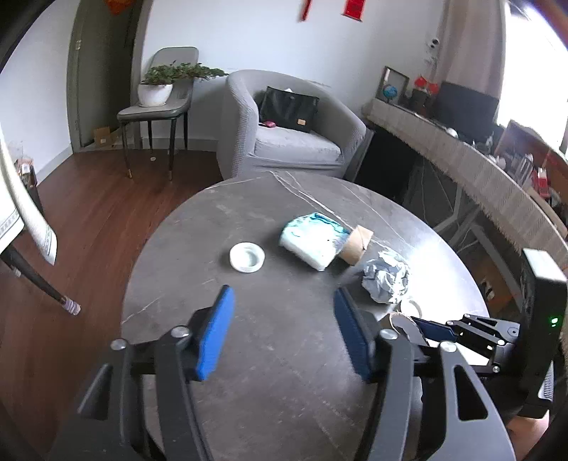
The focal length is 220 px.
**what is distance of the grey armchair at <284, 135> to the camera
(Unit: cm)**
99.7 centimeters

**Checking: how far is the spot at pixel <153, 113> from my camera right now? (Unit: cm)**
87.5 centimeters

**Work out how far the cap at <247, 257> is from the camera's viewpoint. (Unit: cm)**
20.6 centimeters

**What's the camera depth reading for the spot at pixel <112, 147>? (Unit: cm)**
136.7 centimeters

